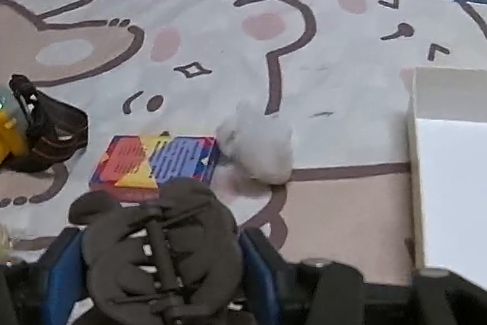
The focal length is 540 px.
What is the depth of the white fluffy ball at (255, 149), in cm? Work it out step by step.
Physical size: about 4.9 cm
Edge pixels: (242, 175), (273, 115)
Size in the image = sqrt((273 - 242)^2 + (175 - 115)^2) = 68 px
Depth = focal length * physical size / size in the image = 540 * 4.9 / 68 = 38.9 cm
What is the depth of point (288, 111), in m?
0.469
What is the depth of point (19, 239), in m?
0.399
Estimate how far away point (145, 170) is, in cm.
41.6
